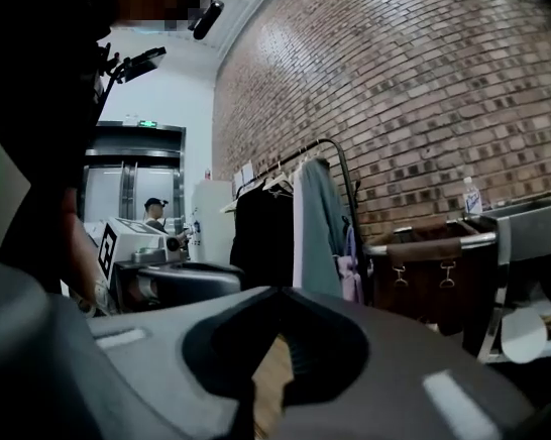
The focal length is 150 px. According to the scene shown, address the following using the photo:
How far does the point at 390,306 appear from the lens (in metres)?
0.309

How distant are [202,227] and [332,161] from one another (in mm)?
1625

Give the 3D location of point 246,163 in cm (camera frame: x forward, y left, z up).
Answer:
(167.1, 33.3, 63.9)

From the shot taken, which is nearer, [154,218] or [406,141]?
[406,141]

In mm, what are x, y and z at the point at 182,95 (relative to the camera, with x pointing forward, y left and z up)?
(2472, 2080, 2696)

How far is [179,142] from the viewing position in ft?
8.235

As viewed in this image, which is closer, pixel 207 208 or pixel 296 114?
pixel 296 114

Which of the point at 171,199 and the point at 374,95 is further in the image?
the point at 171,199

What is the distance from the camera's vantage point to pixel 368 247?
357 mm

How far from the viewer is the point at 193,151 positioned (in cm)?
259.3

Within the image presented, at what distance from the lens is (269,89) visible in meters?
1.263

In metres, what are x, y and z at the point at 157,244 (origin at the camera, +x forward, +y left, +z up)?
(0.171, 0.152, -0.033)

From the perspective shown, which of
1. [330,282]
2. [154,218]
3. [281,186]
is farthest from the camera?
[154,218]

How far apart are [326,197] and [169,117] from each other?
139.15 inches

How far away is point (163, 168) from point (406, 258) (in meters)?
3.399

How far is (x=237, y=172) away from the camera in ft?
6.103

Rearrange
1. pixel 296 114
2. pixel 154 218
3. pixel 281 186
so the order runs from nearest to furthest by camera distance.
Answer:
1. pixel 281 186
2. pixel 296 114
3. pixel 154 218

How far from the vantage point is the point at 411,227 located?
0.538m

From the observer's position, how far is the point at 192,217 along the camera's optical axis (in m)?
2.174

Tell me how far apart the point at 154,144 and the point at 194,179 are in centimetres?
107.7

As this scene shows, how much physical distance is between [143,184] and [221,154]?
1.565 m

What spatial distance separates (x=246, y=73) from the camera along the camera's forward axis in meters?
1.636

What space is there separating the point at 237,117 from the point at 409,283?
7.729 feet
